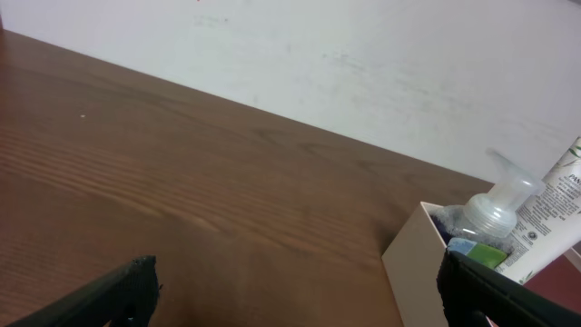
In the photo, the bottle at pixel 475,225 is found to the right of the gripper.
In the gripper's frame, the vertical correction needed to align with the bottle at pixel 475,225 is 97 mm down.
